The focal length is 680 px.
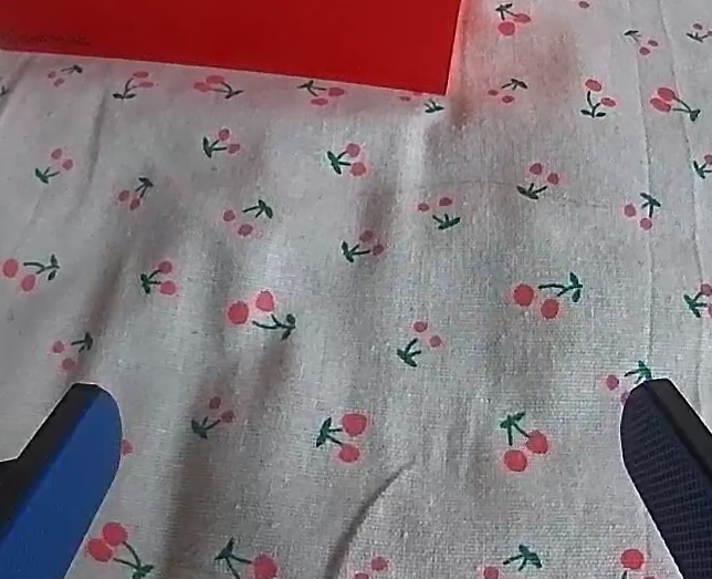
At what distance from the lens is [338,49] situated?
20.5cm

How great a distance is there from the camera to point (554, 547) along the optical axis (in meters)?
0.149

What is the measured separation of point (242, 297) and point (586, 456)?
10.1 centimetres

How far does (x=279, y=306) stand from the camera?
0.187 metres

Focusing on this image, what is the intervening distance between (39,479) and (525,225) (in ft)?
0.484

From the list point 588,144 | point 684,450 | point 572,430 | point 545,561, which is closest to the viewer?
point 684,450

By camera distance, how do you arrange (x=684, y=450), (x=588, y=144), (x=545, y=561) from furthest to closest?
(x=588, y=144), (x=545, y=561), (x=684, y=450)

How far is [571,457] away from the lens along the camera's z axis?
16.4 centimetres

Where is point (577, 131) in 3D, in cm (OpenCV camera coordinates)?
(7.0, -4.9, 20.3)

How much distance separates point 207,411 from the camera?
0.573 ft

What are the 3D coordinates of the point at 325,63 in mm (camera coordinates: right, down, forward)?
(-10, -73, 212)

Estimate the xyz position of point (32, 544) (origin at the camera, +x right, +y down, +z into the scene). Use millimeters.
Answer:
(-43, 35, 80)

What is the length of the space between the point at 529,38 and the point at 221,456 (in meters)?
0.170

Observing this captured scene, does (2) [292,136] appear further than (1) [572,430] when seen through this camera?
Yes

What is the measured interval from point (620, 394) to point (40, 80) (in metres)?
0.216

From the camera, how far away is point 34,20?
0.691ft

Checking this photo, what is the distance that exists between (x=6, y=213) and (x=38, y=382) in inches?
2.33

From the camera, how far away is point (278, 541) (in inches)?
6.09

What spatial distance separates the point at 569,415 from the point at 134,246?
132 millimetres

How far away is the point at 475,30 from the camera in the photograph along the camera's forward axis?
0.226 m

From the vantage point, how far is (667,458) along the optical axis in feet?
0.304

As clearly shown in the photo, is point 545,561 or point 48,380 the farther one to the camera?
point 48,380
